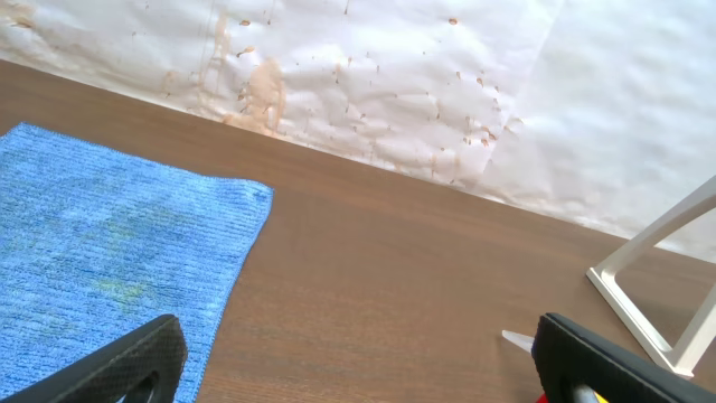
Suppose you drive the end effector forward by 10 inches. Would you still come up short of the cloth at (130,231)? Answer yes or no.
No.
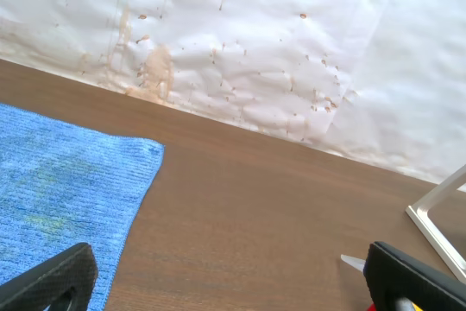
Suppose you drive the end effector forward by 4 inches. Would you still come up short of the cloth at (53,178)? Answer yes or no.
Yes.
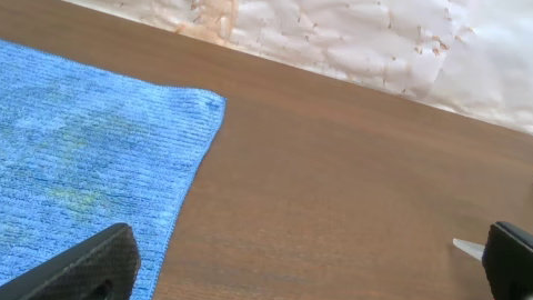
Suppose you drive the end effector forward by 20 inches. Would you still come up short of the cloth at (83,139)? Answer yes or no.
No.
